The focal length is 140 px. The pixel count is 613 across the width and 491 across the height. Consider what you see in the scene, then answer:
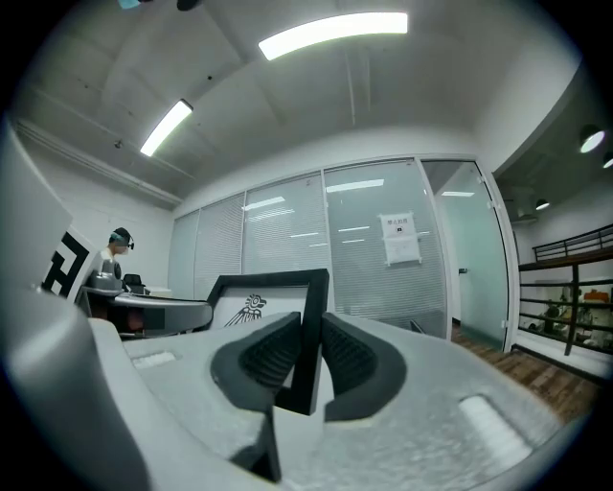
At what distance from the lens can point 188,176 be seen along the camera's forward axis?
104.70 inches

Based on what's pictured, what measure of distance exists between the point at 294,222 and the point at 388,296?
1225mm

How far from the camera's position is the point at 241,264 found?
171.7 centimetres

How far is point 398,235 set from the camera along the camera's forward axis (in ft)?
4.161

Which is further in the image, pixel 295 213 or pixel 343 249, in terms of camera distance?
pixel 295 213

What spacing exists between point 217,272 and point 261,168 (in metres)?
1.629

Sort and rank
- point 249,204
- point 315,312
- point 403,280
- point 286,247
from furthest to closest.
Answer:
1. point 249,204
2. point 286,247
3. point 403,280
4. point 315,312

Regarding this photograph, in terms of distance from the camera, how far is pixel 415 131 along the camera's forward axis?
54.13 inches

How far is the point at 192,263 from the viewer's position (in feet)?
6.781

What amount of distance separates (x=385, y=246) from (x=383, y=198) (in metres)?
0.500

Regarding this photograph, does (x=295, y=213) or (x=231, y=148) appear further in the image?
(x=231, y=148)

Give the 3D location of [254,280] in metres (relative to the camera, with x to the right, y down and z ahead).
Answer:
(-0.062, 0.044, 0.157)

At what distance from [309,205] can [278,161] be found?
90.6 cm

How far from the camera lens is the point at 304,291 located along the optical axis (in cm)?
13.8

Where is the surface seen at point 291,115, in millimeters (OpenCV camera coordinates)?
(-287, -2096, 1965)

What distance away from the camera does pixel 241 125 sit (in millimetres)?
2002

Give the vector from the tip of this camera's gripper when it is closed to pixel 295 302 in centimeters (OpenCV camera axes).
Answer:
(-0.6, 0.5, 2.6)

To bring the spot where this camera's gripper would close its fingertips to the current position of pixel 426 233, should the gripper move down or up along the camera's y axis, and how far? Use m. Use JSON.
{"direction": "up", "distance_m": 0.132}

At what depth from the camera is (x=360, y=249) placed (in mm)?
1354

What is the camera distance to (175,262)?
2.263 m

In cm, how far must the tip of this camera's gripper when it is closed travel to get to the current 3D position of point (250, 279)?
8.1

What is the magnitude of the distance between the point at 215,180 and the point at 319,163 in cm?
190.3

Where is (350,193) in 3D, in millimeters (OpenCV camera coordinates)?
(443, -521, 1492)

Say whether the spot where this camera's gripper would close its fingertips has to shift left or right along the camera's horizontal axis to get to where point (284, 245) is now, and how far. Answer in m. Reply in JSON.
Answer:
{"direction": "left", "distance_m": 0.258}

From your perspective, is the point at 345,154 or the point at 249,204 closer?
the point at 345,154

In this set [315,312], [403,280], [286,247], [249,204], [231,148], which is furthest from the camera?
[231,148]

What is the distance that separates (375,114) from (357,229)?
1.770m
